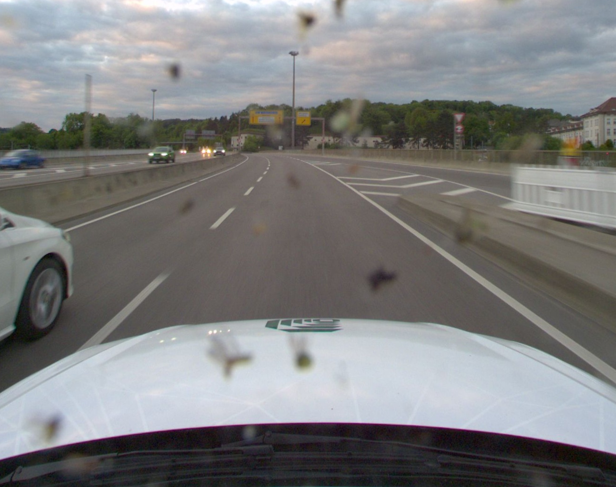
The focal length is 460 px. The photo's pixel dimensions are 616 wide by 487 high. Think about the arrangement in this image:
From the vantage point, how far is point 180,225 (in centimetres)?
932

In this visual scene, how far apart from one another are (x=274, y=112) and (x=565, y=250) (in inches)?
2869

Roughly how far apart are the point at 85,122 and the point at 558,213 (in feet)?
38.8

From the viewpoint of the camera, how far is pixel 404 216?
10.1m

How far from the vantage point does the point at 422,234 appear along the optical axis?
26.6 feet

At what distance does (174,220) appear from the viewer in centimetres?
994

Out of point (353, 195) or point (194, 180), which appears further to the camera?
point (194, 180)

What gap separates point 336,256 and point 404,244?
4.21 ft

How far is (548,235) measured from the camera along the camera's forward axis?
6302mm

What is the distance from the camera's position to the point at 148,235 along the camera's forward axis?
8300 mm

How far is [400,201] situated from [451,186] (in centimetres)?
607

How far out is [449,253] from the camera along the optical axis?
669 centimetres

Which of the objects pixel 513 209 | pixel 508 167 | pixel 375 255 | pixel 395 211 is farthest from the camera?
pixel 508 167

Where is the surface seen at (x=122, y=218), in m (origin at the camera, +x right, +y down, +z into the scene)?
(-4.29, -0.57, 10.49)

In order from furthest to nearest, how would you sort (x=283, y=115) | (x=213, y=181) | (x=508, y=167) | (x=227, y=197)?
(x=283, y=115) → (x=508, y=167) → (x=213, y=181) → (x=227, y=197)

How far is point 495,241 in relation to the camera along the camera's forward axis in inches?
244

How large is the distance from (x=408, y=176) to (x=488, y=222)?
52.4ft

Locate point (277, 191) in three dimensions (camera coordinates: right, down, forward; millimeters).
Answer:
(-1088, -1789, 16002)

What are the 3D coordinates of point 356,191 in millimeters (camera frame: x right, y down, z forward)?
(1674, -1776, 15782)

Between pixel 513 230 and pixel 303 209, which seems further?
pixel 303 209

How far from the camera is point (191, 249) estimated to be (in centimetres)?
714

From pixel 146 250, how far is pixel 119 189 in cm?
847
